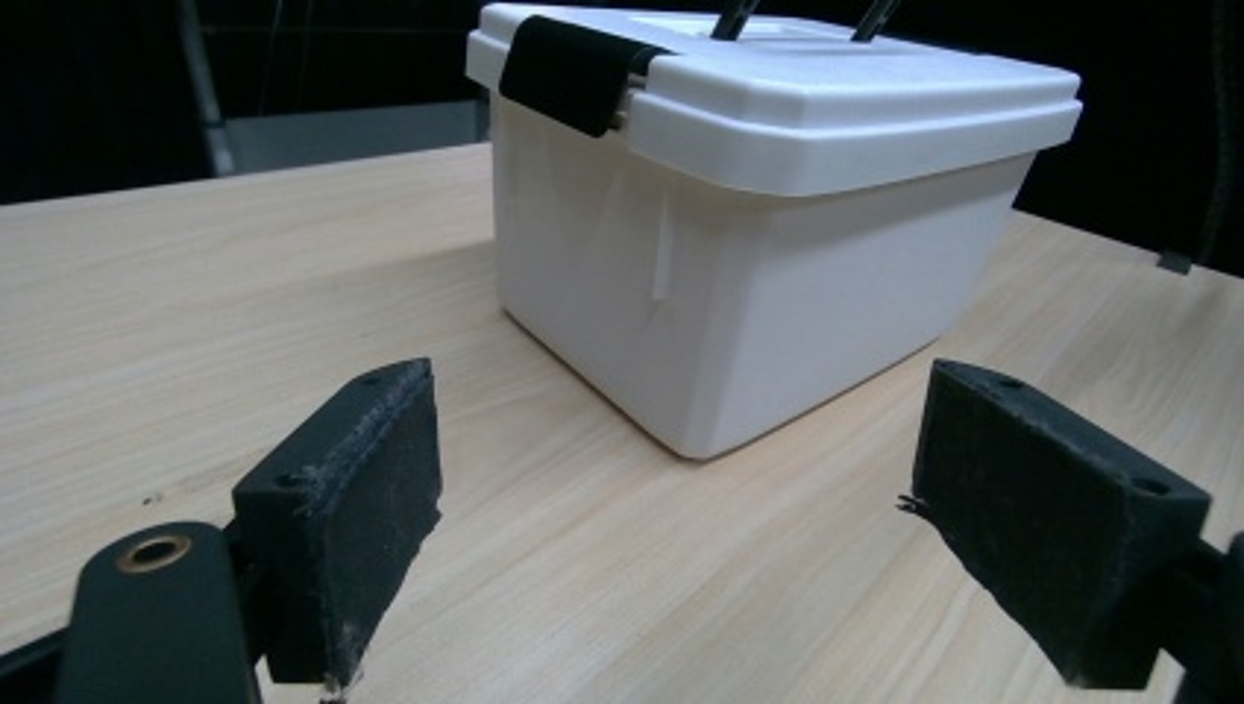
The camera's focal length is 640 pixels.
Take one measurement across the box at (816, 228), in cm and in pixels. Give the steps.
Real size ≈ 25.6 cm
Endpoints: (493, 233), (1000, 226)
Size in pixels = √((1000 - 493)² + (233 - 226)²) = 507 px
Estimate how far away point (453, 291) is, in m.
0.362
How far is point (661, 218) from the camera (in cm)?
22.1
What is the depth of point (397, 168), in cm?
51.8
